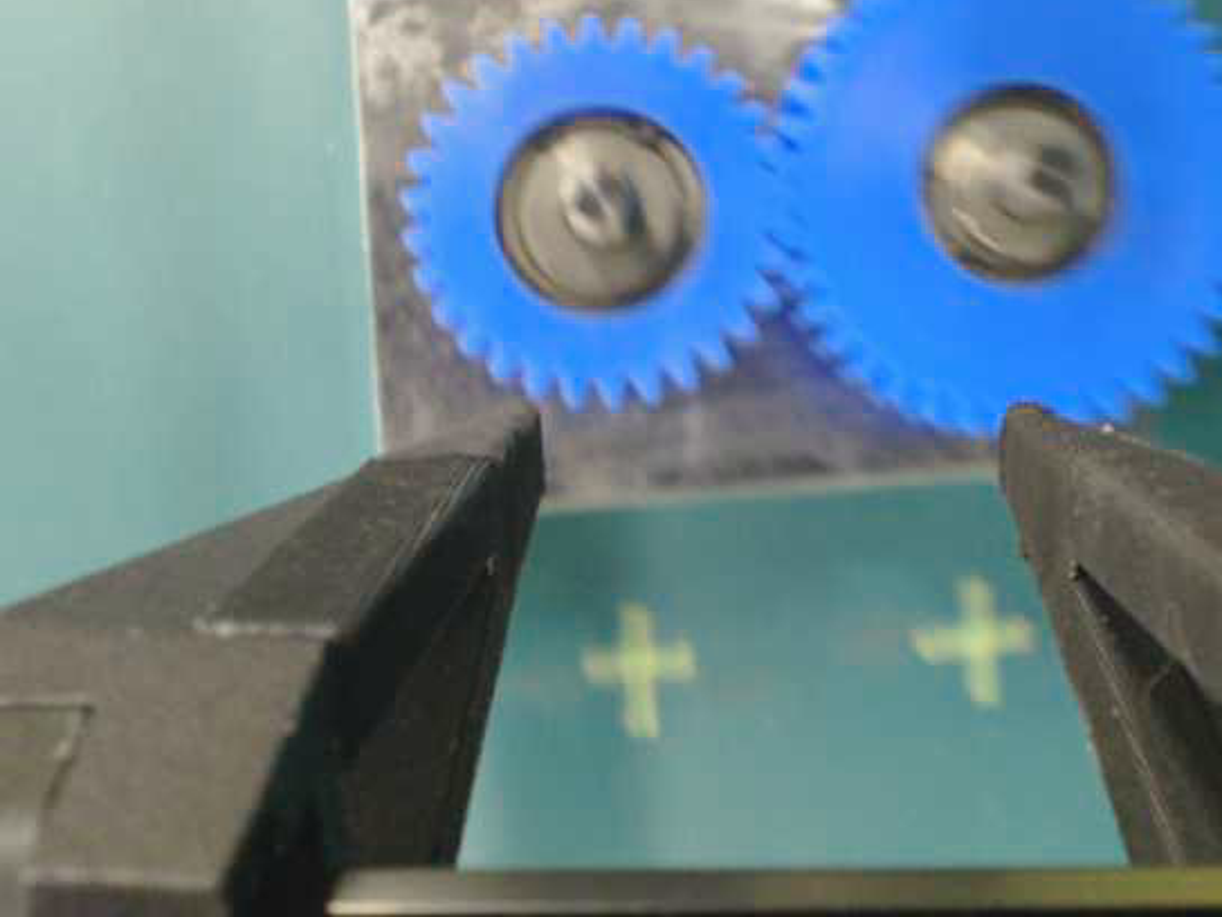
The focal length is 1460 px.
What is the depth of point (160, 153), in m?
0.292
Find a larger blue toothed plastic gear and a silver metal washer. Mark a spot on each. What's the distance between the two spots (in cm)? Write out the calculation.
Larger blue toothed plastic gear: pixel (951, 344), depth ≈ 24.0 cm
Silver metal washer: pixel (1020, 176), depth ≈ 23.5 cm
Offset in the image plane ≈ 2.9 cm
Depth offset = 24.0 - 23.5 = 0.5 cm
Total distance = sqrt(offset in the image plane^2 + depth offset^2) = sqrt(2.9^2 + 0.5^2) = 2.9 cm
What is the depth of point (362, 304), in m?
0.295
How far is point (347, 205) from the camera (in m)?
0.295
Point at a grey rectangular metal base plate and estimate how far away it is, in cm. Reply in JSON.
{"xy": [776, 421], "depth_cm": 27.9}
